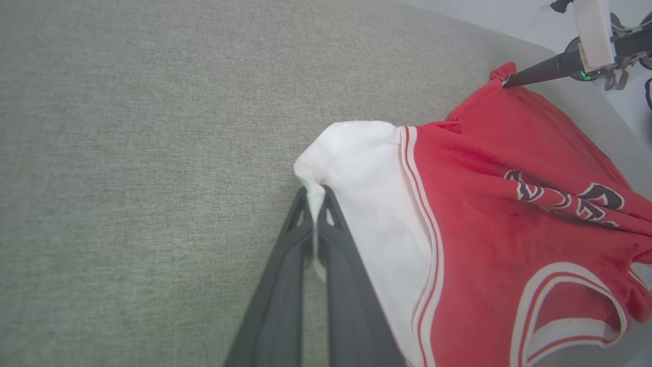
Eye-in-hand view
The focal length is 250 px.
Looking at pixel (532, 280) and pixel (473, 17), what sits nearer the lens is pixel (532, 280).
The vector from pixel (172, 267) to the white sleeve located at (356, 168) has a length of 0.125 m.
The white sleeve located at (356, 168) has a depth from the camera of 0.176 m.
Looking through the camera, pixel (172, 267) is about 0.131 m away.
The 3D distance between pixel (532, 280) and pixel (420, 59) comes to 0.238 m.
From where the picture was taken, pixel (420, 59) is about 0.280 m away.
The actual distance between pixel (63, 346) and pixel (153, 245) is close to 0.057 m.
